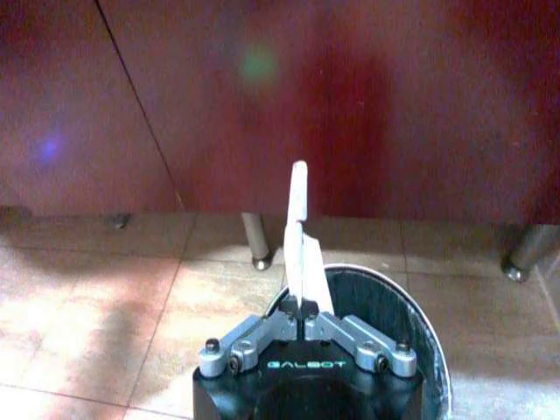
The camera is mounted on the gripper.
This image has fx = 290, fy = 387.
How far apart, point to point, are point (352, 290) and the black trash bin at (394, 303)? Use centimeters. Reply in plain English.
It comes to 6.2 centimeters.
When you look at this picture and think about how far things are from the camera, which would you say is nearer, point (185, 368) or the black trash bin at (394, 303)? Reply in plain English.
The black trash bin at (394, 303) is nearer.
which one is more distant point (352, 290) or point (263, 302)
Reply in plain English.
Point (263, 302) is more distant.
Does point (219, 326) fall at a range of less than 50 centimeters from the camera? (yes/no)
No
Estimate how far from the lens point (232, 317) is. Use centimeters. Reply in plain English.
Somewhere near 71.7 centimeters.
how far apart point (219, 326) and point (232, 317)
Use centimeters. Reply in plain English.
approx 3.8 centimeters
